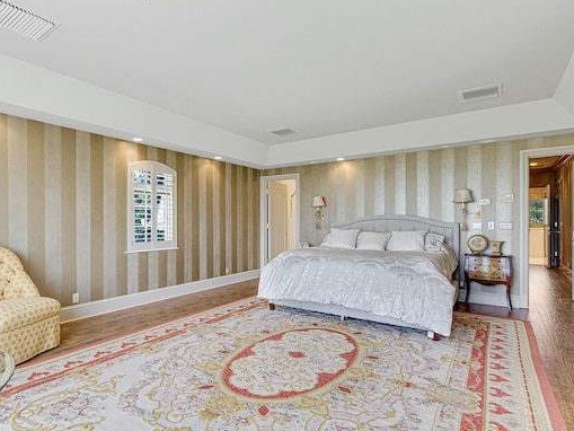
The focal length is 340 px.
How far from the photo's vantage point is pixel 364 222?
6361 millimetres

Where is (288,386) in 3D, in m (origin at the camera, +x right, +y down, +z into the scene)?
(0.00, 1.28, 2.54)

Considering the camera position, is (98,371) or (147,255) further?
(147,255)

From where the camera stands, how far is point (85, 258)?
14.2 feet

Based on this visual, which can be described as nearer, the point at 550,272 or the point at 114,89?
the point at 114,89

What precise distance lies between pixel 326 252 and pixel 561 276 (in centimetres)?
631

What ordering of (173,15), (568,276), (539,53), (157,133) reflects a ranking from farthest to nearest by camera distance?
(568,276)
(157,133)
(539,53)
(173,15)

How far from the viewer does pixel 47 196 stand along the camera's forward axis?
3.95 m

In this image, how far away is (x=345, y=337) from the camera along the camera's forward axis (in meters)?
3.63

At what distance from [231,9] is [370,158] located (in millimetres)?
4360

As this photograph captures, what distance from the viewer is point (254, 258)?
7530mm

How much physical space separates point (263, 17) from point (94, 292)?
3981mm

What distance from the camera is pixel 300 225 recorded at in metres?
7.21

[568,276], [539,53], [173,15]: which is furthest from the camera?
[568,276]

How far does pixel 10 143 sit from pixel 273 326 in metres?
3.69

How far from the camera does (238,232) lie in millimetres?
7053

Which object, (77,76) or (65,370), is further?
(77,76)

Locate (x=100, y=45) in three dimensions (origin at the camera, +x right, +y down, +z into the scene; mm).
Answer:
(-1700, -1545, 2972)

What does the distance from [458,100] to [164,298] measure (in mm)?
5149

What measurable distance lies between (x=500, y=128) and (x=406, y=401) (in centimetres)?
423

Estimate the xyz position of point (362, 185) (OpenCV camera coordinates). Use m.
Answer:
(1.39, -0.55, 6.51)

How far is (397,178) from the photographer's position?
243 inches

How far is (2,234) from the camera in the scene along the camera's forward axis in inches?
140
